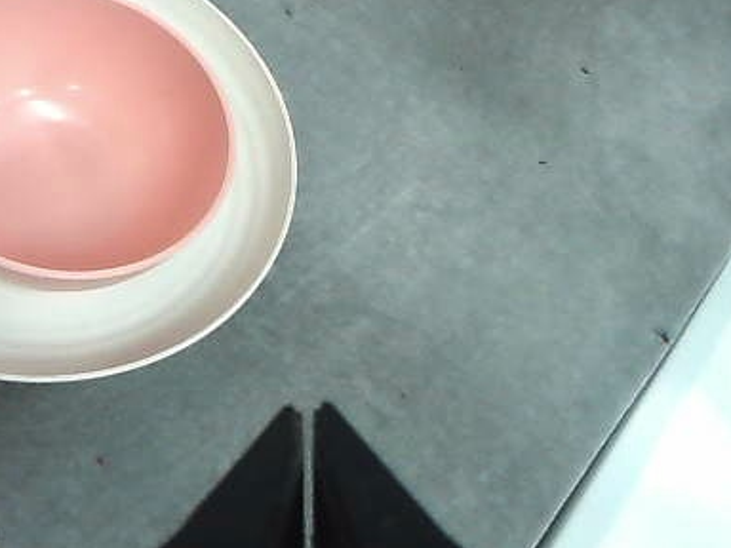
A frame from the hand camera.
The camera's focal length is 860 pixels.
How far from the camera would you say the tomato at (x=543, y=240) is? I don't see any tomato in this image.
